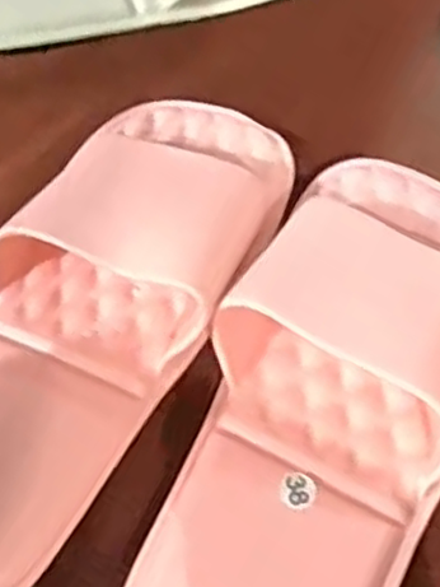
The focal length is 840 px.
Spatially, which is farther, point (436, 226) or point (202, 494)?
point (436, 226)

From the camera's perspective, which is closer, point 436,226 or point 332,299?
point 332,299

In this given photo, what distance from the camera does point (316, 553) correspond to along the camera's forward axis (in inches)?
11.82

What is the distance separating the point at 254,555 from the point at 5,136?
9.08 inches

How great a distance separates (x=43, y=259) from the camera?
357mm

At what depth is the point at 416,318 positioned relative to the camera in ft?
1.081

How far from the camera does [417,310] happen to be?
1.087 ft

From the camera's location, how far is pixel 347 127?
1.366 feet

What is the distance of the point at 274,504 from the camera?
1.006ft

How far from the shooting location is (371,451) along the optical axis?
31.8cm

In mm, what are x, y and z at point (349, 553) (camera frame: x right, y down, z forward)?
(44, 87, 301)

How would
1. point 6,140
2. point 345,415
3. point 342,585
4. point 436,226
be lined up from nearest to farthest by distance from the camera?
point 342,585 < point 345,415 < point 436,226 < point 6,140

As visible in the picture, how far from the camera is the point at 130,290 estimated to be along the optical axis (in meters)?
0.352

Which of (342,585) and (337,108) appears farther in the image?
(337,108)

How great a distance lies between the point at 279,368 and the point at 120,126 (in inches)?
5.53

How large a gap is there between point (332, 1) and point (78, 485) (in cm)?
29.2

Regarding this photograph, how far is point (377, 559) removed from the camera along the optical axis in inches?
11.84

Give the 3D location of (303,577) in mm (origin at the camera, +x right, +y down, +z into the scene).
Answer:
(28, 93, 296)

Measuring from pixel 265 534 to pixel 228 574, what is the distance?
0.019 m

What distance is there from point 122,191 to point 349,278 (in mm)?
100

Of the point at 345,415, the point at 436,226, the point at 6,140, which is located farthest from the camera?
the point at 6,140

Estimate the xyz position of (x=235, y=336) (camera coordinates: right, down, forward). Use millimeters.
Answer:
(6, 17, 342)

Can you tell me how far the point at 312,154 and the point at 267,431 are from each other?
0.144m
